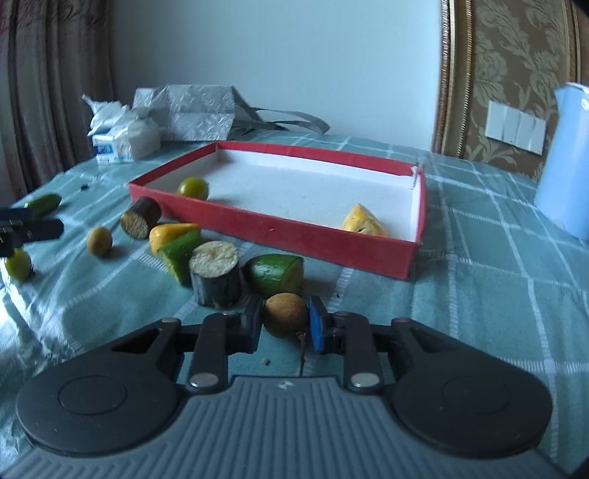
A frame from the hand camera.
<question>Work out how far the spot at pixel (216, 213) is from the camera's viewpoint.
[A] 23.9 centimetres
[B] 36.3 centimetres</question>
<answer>A</answer>
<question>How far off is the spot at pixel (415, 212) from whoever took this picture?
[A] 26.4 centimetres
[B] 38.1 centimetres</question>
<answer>A</answer>
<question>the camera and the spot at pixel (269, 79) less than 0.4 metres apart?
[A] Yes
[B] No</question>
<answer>B</answer>
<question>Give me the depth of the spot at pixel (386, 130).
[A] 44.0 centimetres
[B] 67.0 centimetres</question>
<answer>B</answer>
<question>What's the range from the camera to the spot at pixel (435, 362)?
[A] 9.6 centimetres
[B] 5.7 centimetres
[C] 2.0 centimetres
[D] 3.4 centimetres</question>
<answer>B</answer>
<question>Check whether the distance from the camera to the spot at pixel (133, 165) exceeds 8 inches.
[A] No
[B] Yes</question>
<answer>B</answer>
